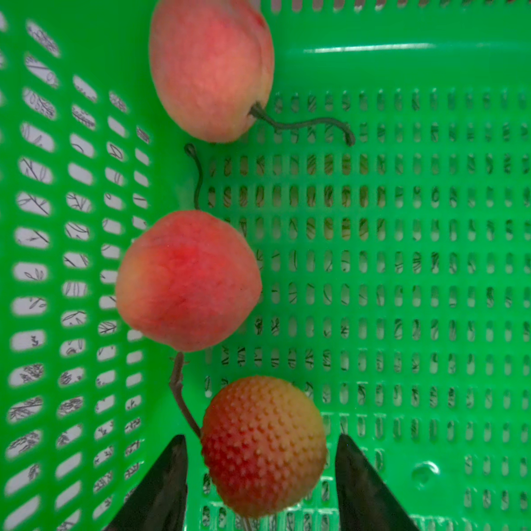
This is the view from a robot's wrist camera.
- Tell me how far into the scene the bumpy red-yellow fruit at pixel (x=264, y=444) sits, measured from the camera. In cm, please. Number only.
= 8.5
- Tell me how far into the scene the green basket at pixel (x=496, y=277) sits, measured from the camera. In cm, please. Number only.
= 11.1
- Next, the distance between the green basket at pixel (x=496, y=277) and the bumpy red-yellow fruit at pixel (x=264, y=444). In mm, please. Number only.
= 100
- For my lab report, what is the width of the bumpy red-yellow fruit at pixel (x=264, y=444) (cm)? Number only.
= 3.7
